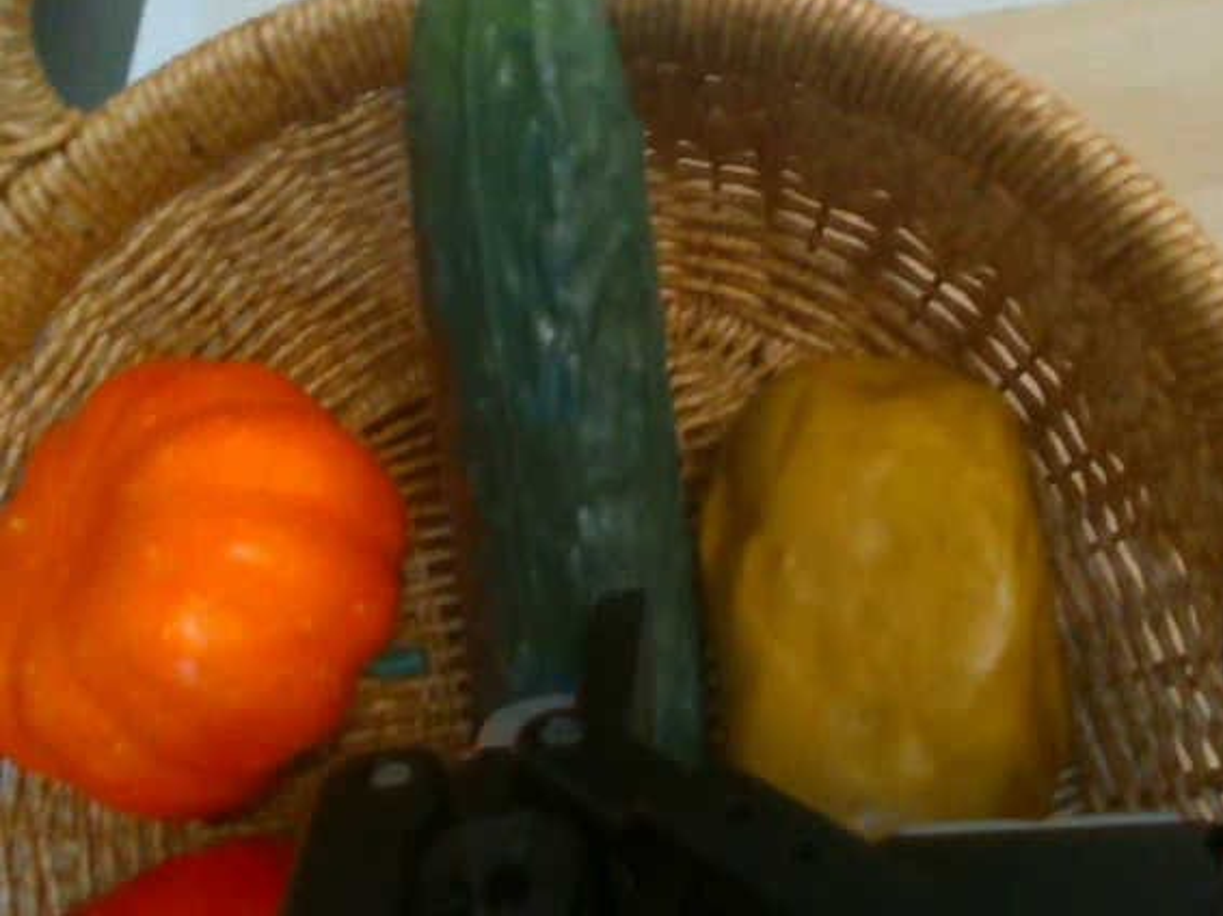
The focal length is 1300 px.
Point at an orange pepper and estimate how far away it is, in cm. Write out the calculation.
Position in the image: (182, 571)
Opposite edges: (204, 361), (204, 817)
Size in the image = 817 - 361 = 456 px
True size ~ 7.8 cm
Distance = focal length * true size / size in the image = 1300 * 7.8 / 456 = 22.2 cm
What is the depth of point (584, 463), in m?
0.20
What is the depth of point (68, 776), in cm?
21.2
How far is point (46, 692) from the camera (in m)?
0.21
